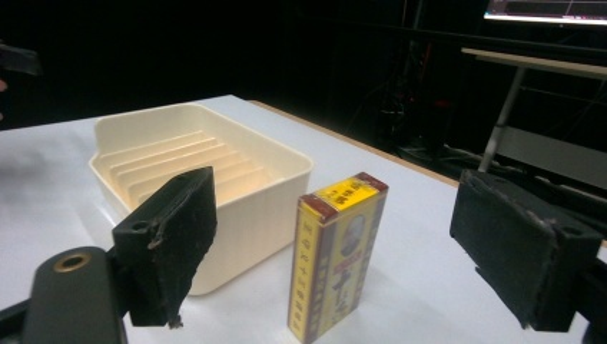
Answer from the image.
what depth is the cream plastic tray seen at (265,194) at
[cm] Return JSON.
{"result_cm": 25}
Give me the range from the camera to pixel (494,59). [cm] Return JSON.
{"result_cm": 113}
What depth would a depth sensor at the camera report for pixel (546,131)? [cm] Return JSON.
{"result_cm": 149}
what is distance of pixel (418,188) to the camera
[cm] Return JSON.
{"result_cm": 45}
What's the camera's distance to pixel (132,136)? [cm] Return JSON.
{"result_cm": 37}
Could you check which is nearer to the camera, pixel (586,123) or pixel (225,188)? Return JSON.
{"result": "pixel (225,188)"}
Camera distance of pixel (82,267)? [cm] Return JSON.
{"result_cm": 6}
Could you tell me how far apart the cream plastic tray seen at (265,194) and pixel (225,188) really are? [cm] Return JSON.
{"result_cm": 8}
